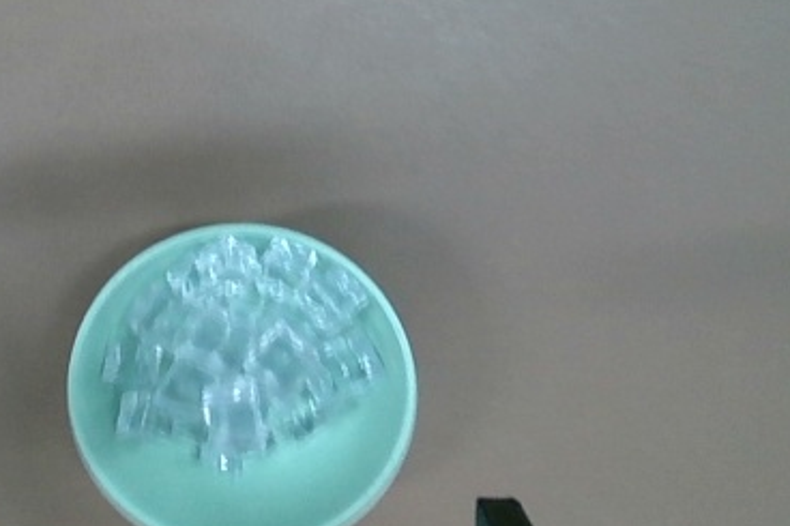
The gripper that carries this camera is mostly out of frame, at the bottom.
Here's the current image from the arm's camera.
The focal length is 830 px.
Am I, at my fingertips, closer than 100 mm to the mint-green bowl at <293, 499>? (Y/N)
N
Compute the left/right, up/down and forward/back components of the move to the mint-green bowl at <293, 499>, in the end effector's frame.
15 mm right / 80 mm down / 175 mm forward
